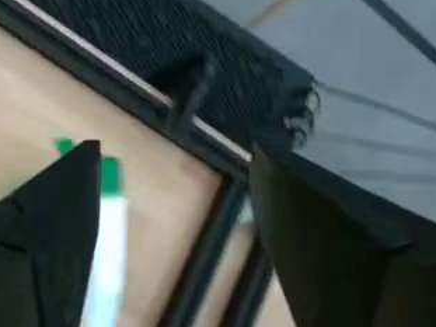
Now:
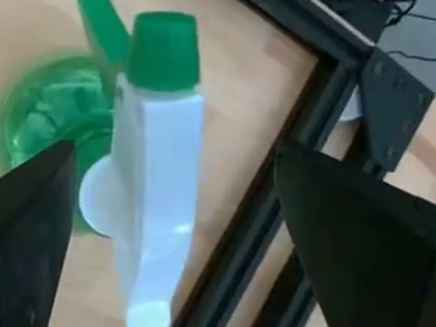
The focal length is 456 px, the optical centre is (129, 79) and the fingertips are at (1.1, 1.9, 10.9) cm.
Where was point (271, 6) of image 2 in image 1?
[184, 140]
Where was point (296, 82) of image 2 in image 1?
[207, 193]
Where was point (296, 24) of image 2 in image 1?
[202, 152]
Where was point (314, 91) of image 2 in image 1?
[220, 200]
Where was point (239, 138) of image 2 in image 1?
[165, 237]
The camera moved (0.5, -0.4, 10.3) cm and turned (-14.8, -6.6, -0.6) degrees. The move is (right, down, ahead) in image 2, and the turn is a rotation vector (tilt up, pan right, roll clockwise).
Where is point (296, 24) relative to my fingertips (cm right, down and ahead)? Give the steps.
In image 1: (202, 152)
Lens distortion: small
With the camera's turn undone = (202, 152) rotated by (14.8, 6.6, 0.6) degrees = (256, 35)
Parallax in x = 256 - 296 = -40 px
Pixels from centre = 256 - 129 = 127 px
Depth = (focal length · move right - pixels from centre · move ahead) / parallax = (456 · 0.5 - 127 · 10.3) / (-40) = (228 - 1308.1) / (-40) = -1080.1 / (-40) = 27.0 cm
Right of the camera = (x - centre x) · depth / focal length = (296 - 129) · 27.0 / 456 = 9.9 cm
Down from the camera = (y - centre y) · depth / focal length = (24 - 79) · 27.0 / 456 = -3.3 cm
From the fingertips = (right, down, depth) - fingertips = (9.9, -3.3, 27.0) - (1.1, 1.9, 10.9) = (8.8, -5.2, 16.1) cm
Between the fingers? no
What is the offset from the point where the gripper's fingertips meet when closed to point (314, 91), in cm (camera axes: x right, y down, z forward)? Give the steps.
In image 1: (220, 200)
Lens distortion: small
With the camera's turn undone = (220, 200) rotated by (14.8, 6.6, 0.6) degrees = (272, 82)
Parallax in x = 272 - 314 = -42 px
Pixels from centre = 272 - 129 = 143 px
Depth = (focal length · move right - pixels from centre · move ahead) / parallax = (456 · 0.5 - 143 · 10.3) / (-42) = (228 - 1472.9) / (-42) = -1244.9 / (-42) = 29.6 cm
Right of the camera = (x - centre x) · depth / focal length = (314 - 129) · 29.6 / 456 = 12.0 cm
Down from the camera = (y - centre y) · depth / focal length = (91 - 79) · 29.6 / 456 = 0.8 cm
From the fingertips = (right, down, depth) - fingertips = (12.0, 0.8, 29.6) - (1.1, 1.9, 10.9) = (10.9, -1.1, 18.7) cm
Between the fingers? no
